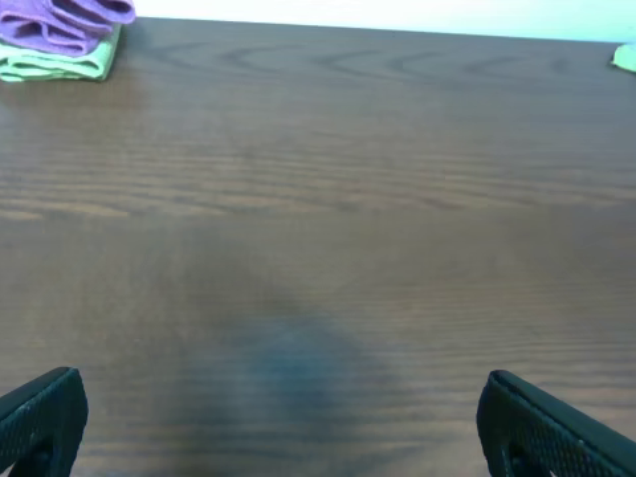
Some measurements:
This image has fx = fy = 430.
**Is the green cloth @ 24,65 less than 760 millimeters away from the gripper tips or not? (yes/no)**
yes

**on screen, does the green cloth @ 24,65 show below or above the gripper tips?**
above

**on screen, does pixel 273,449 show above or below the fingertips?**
below

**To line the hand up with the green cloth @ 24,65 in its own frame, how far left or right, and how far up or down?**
left by 246 millimeters and up by 42 millimeters

